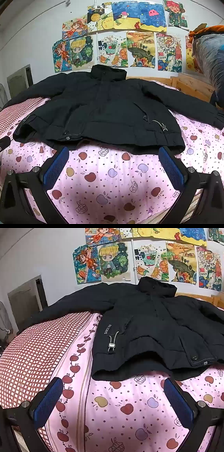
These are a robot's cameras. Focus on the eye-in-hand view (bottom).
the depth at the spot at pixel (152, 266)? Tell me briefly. I'd say 80.1cm.
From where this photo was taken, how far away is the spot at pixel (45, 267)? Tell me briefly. Estimated at 103.0cm.
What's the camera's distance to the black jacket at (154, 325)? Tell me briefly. Approximately 22.9cm.
